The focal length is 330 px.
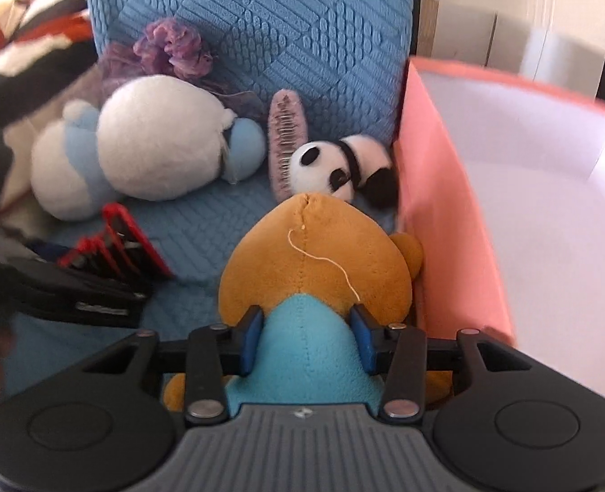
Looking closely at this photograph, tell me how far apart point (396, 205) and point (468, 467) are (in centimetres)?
26.5

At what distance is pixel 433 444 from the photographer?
5.0 cm

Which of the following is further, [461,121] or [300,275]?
[461,121]

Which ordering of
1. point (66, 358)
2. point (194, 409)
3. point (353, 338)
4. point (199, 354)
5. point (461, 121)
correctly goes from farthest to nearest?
point (461, 121)
point (66, 358)
point (353, 338)
point (199, 354)
point (194, 409)

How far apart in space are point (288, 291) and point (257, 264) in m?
0.02

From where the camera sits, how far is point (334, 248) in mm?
133

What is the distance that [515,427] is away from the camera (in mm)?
47

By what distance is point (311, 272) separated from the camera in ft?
0.42

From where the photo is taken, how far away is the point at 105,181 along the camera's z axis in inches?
10.55

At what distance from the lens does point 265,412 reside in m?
0.06

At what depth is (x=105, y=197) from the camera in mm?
276

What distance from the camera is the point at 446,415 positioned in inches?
2.18

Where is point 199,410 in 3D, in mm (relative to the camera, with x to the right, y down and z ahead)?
(-21, 33, 60)

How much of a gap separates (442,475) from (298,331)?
0.07 meters

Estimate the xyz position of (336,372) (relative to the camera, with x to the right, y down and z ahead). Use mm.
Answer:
(10, 39, 98)

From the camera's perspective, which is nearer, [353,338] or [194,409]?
[194,409]

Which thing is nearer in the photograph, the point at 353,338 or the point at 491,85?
the point at 353,338

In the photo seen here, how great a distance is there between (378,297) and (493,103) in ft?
0.82

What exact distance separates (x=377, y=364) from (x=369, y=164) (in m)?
0.22

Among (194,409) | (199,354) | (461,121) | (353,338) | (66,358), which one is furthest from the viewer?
(461,121)

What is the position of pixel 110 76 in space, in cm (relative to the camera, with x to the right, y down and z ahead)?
(-21.5, -19.2, 29.4)

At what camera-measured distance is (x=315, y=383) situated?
0.09m

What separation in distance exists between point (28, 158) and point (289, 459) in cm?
34.9
